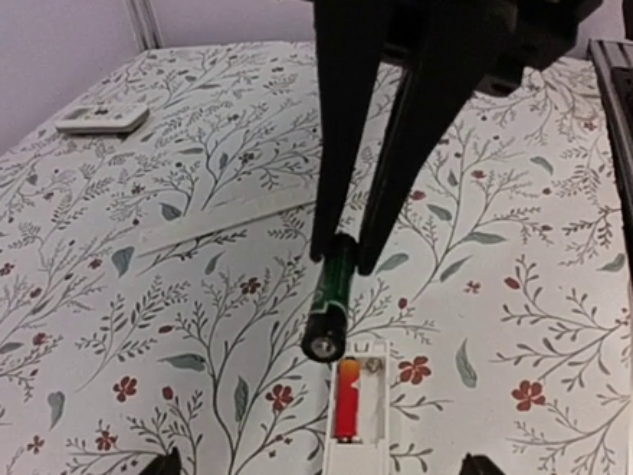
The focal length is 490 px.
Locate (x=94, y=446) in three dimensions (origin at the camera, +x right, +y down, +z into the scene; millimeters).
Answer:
(-125, 118, 241)

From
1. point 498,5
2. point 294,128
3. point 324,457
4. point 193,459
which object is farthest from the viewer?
point 294,128

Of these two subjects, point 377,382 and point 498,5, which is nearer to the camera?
point 498,5

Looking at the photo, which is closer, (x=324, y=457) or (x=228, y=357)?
(x=324, y=457)

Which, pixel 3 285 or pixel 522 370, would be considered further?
pixel 3 285

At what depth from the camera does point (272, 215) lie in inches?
14.75

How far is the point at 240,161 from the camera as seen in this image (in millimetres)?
441

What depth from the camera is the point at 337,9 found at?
0.354 ft

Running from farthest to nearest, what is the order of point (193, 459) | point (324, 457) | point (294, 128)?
point (294, 128)
point (193, 459)
point (324, 457)

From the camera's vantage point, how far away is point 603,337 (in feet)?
0.807

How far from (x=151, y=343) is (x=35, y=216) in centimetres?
23.8

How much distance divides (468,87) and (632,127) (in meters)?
0.387

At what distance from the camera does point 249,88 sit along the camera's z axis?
568 mm

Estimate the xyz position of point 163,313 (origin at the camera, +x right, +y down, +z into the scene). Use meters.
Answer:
(-0.102, 0.050, 0.313)

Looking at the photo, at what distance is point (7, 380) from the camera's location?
0.282 m

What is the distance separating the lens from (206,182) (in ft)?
1.391

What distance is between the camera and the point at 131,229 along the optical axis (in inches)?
15.29

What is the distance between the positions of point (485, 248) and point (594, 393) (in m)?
0.125

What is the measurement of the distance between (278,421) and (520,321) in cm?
14.8

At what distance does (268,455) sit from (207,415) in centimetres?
4.3

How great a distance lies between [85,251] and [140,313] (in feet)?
0.336

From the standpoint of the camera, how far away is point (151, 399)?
26.3 cm

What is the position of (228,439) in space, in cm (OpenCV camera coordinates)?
(-4.6, 10.5, 23.9)
